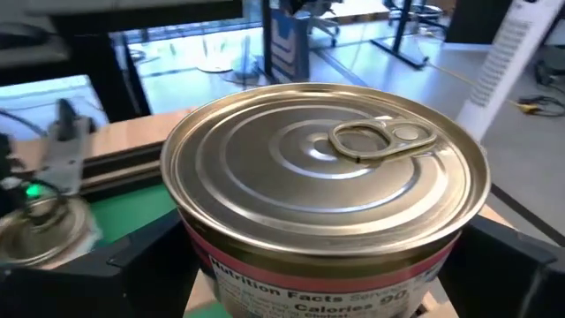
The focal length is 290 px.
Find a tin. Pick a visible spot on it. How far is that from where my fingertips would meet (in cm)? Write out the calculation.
Where the fingertips would meet: pixel (316, 210), depth ≈ 10.9 cm
Tin: pixel (327, 177), depth ≈ 7.5 cm
Forward = object depth - fingertip depth = 7.5 - 10.9 = -3.4 cm
Right of the fingertips ≈ 0.0 cm
Down from the fingertips ≈ -1.4 cm
Straight-line distance = √(forward² + right² + down²) = √((-3.4)² + 0.0² + (-1.4)²) = 3.7 cm
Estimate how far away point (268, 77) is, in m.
2.367
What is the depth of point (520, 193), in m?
1.523
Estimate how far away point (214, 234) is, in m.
0.061
